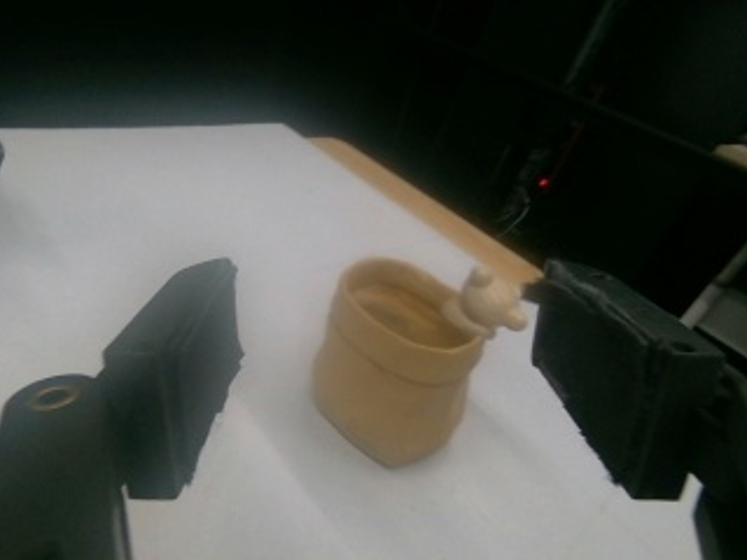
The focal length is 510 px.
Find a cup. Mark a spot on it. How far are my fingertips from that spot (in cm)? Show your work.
Where the fingertips would meet: pixel (387, 309), depth ~ 11.2 cm
Cup: pixel (395, 355), depth ~ 22.5 cm
Ahead = object depth - fingertip depth = 22.5 - 11.2 = 11.3 cm
Right of the fingertips ~ 1.3 cm
Down from the fingertips ~ 2.7 cm
Total distance = sqrt(ahead**2 + right**2 + down**2) = sqrt(11.3**2 + 1.3**2 + 2.7**2) = 11.7 cm
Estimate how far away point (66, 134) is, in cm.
46.9
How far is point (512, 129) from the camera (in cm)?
172.3
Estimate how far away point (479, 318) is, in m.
0.236
